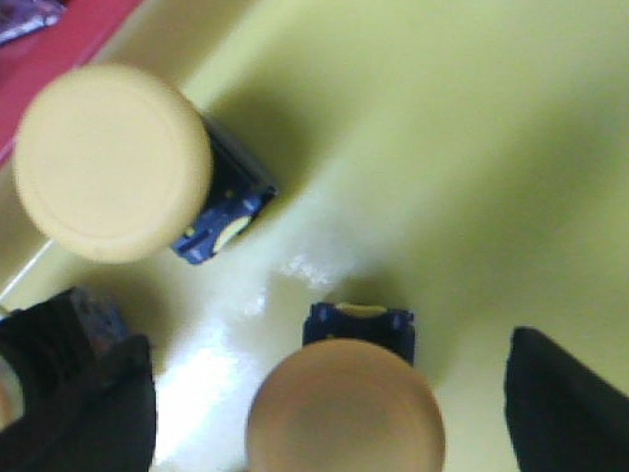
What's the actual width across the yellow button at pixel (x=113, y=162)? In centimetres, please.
3.9

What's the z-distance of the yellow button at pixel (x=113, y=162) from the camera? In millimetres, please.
121

